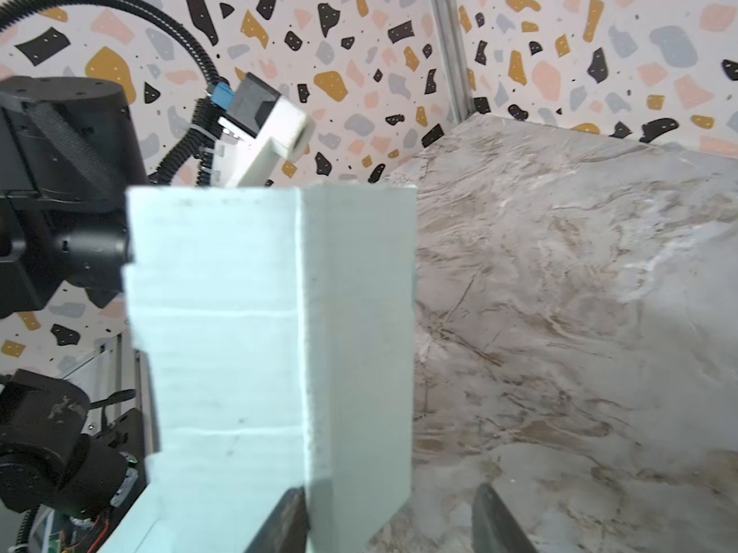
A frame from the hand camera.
the spot at pixel (666,91) depth estimate:
48.0 centimeters
the spot at pixel (692,445) z-depth:
25.2 centimeters
est. distance the spot at pixel (635,365) to the spot at pixel (519,120):
54.0 centimeters
camera-to-spot at pixel (519,120) distance:
71.6 centimeters
nearer of the spot at pixel (635,365) and the spot at pixel (288,131):
The spot at pixel (288,131)
the spot at pixel (306,116)/the spot at pixel (510,157) farther from lens:
The spot at pixel (510,157)
est. distance the spot at pixel (692,445) to the spot at pixel (306,116):
33.5 centimeters
